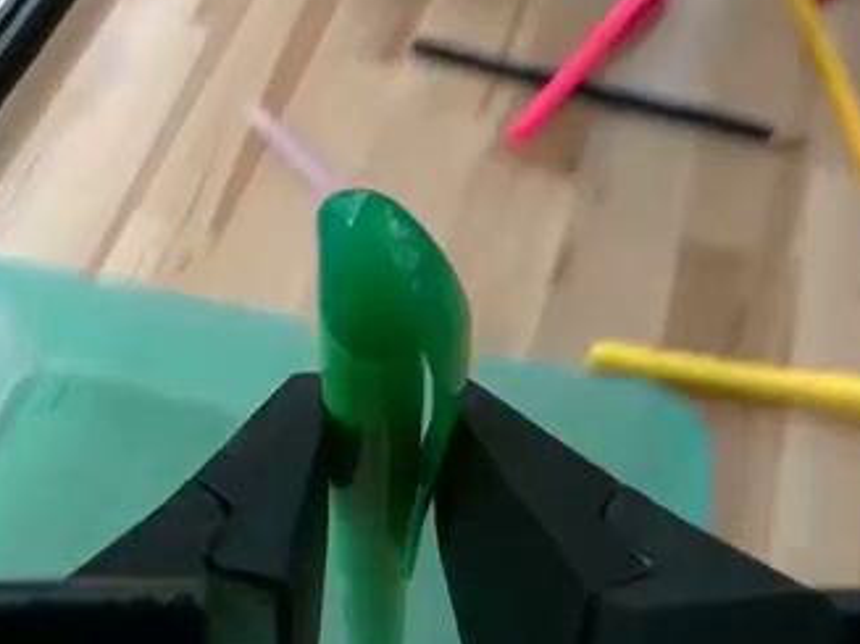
### Would the dark pencil @ (595, 88) need a longer hook than the green pen @ (385, 316) to pull it in to the camera?
yes

### Seen from the camera, is the motion right or left when the hand shifts sideways from where the dark pencil @ (595, 88) is to where the green pen @ (385, 316) is?
left

### Supposing the image were spun a quarter turn twice, would the pale pink pen @ (290, 151) lie to the left or right of the dark pencil @ (595, 88)?
right

### Stretching a string straight from the camera to each, which of the pale pink pen @ (290, 151) or the green pen @ (385, 316) needs more string?
the pale pink pen

